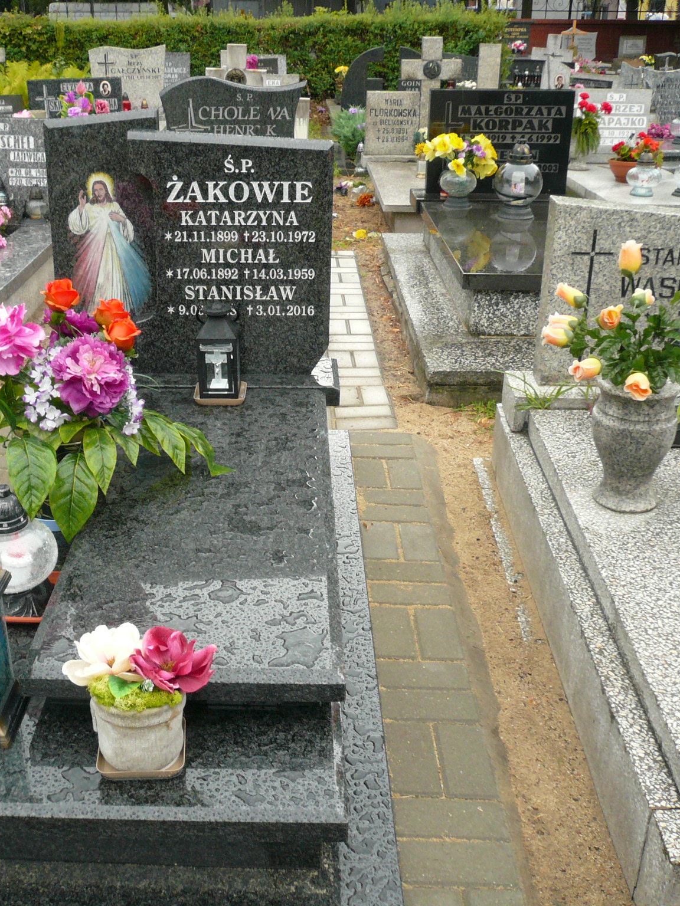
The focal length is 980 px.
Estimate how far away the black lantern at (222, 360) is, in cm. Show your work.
Endpoints: (221, 302), (218, 405)
Actual span: about 28.3 cm
Apparent span = sqrt((221 - 218)^2 + (405 - 302)^2) = 103 px
Depth = focal length * actual span / apparent span = 980 * 28.3 / 103 = 269.3 cm
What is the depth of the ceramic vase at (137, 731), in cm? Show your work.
Endpoints: (92, 725), (182, 725)
Actual span: about 15.4 cm
Apparent span = 182 - 92 = 90 px
Depth = focal length * actual span / apparent span = 980 * 15.4 / 90 = 167.7 cm
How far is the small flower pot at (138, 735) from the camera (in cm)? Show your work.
Endpoints: (93, 727), (183, 727)
Actual span: about 15.4 cm
Apparent span = 183 - 93 = 90 px
Depth = focal length * actual span / apparent span = 980 * 15.4 / 90 = 167.7 cm
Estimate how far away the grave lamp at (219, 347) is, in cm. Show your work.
Endpoints: (219, 302), (218, 405)
Actual span: about 28.5 cm
Apparent span = sqrt((219 - 218)^2 + (405 - 302)^2) = 103 px
Depth = focal length * actual span / apparent span = 980 * 28.5 / 103 = 271.2 cm
